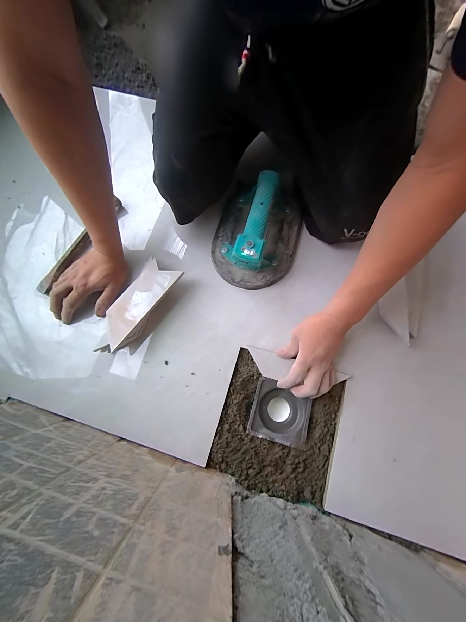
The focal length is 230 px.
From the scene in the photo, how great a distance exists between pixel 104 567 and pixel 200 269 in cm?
40.2

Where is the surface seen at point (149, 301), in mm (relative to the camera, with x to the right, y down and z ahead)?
(-149, -17, 402)

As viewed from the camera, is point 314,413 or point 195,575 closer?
point 195,575

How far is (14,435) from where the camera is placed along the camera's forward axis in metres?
0.29

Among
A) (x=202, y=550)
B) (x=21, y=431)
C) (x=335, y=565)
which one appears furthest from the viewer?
(x=21, y=431)

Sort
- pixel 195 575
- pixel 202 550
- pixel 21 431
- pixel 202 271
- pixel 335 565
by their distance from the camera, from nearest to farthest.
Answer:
1. pixel 195 575
2. pixel 202 550
3. pixel 335 565
4. pixel 21 431
5. pixel 202 271

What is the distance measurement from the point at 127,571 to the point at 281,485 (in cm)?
26.2

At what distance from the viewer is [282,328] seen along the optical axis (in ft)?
1.37

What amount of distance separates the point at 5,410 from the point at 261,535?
411 mm

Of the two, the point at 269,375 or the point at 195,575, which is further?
the point at 269,375

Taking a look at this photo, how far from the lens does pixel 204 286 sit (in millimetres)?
449

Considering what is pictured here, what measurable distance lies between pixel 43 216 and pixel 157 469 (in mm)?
1014

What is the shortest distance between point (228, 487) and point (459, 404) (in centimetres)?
41.4

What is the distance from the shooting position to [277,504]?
13.28 inches

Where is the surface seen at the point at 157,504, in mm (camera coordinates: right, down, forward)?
(-83, 213, 248)

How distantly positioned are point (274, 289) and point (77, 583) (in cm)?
41.4

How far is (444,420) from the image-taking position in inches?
15.26

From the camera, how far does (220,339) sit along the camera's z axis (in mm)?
422

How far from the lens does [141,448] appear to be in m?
0.37

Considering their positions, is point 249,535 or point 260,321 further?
point 260,321

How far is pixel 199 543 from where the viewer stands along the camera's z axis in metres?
0.21

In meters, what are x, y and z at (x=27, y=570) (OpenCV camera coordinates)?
(-0.136, 0.171, 0.149)

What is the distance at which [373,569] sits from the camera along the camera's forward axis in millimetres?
260
